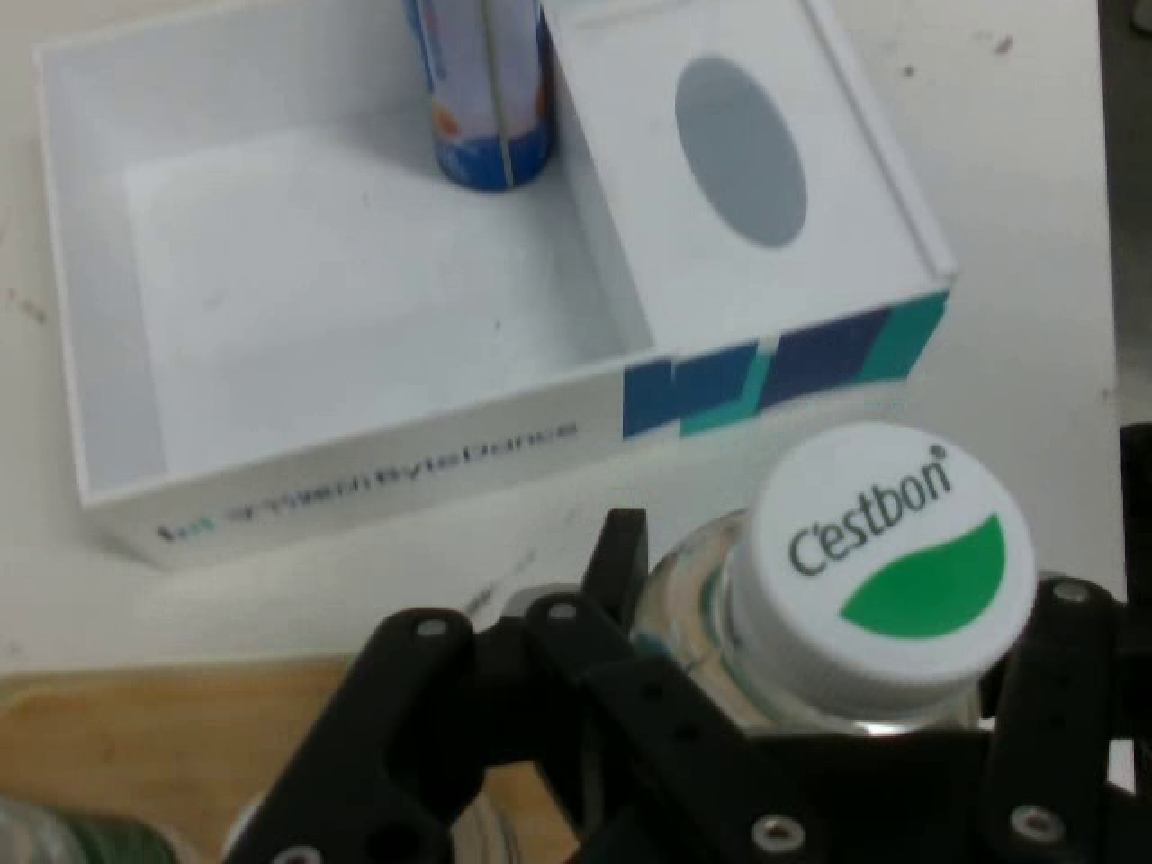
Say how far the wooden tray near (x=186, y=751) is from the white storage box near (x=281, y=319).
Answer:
175 mm
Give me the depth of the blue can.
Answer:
406 mm
